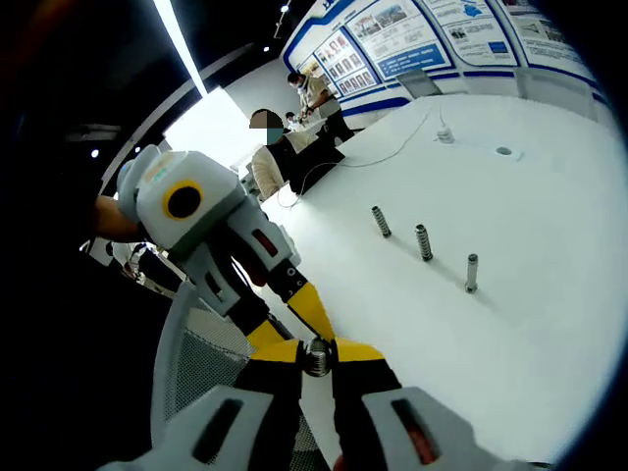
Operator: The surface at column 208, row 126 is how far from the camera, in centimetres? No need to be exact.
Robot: 331cm
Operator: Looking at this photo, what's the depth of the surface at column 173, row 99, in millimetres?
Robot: 2357mm
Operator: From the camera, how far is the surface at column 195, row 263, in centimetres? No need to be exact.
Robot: 14cm
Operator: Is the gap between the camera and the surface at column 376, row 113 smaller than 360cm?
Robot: yes
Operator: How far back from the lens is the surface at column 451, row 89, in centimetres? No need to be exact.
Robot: 138cm
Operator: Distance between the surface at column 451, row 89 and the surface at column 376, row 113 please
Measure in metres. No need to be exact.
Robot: 1.49m
